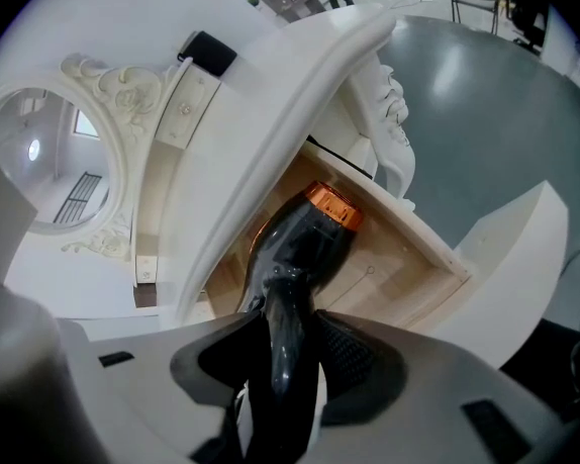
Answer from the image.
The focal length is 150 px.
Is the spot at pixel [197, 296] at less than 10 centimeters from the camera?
no
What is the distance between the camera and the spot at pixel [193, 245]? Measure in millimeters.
Maybe 164 millimeters.
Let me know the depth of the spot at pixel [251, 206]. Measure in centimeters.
Its depth is about 12.8 centimeters.
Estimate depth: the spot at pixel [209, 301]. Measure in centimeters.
25.5 centimeters.
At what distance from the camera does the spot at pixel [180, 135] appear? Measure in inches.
It's about 10.4 inches away.
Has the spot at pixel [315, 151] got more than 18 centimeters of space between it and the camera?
no
